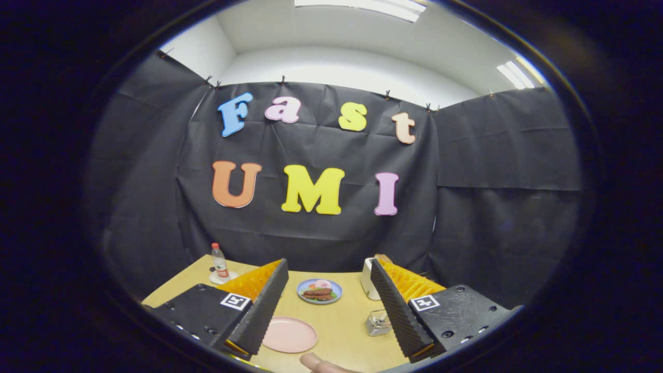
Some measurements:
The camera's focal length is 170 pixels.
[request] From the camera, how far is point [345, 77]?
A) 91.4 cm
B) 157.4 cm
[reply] A) 91.4 cm
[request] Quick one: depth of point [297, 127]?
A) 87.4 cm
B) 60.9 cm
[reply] A) 87.4 cm
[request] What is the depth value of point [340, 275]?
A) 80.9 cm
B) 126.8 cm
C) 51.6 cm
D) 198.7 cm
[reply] A) 80.9 cm
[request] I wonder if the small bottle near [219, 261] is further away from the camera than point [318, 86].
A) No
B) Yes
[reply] A) No
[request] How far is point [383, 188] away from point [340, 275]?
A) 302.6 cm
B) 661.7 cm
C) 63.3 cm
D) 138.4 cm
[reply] C) 63.3 cm
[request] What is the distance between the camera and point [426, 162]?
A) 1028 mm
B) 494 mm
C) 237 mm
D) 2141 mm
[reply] A) 1028 mm
